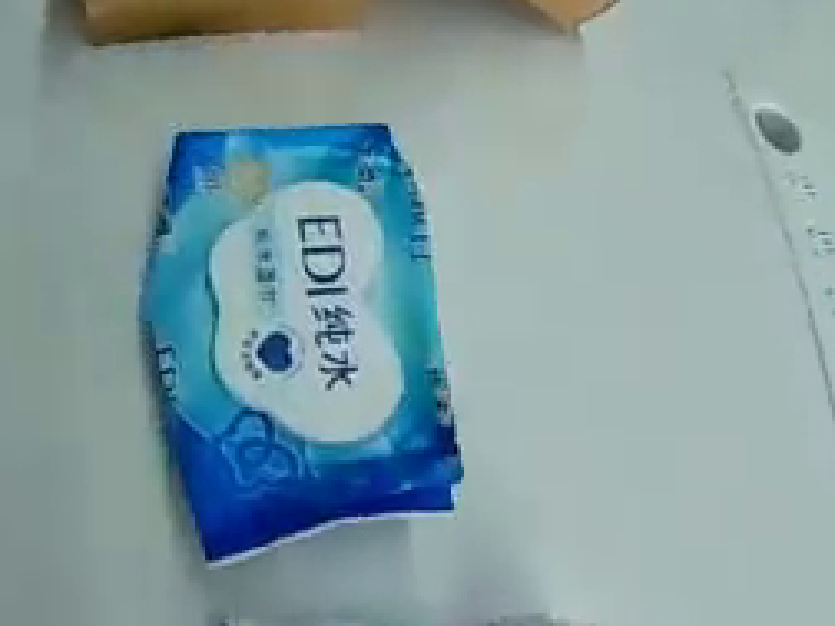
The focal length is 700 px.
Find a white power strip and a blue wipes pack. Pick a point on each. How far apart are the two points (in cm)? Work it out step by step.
White power strip: pixel (796, 170), depth ≈ 39.9 cm
Blue wipes pack: pixel (286, 279), depth ≈ 28.2 cm
Gap across the image ≈ 34.5 cm
Depth gap = 39.9 − 28.2 = 11.7 cm
Distance = √(gap across the image² + depth gap²) = √(34.5² + 11.7²) = 36.4 cm
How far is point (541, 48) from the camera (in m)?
0.39
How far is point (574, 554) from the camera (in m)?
0.31
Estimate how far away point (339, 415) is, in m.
0.27
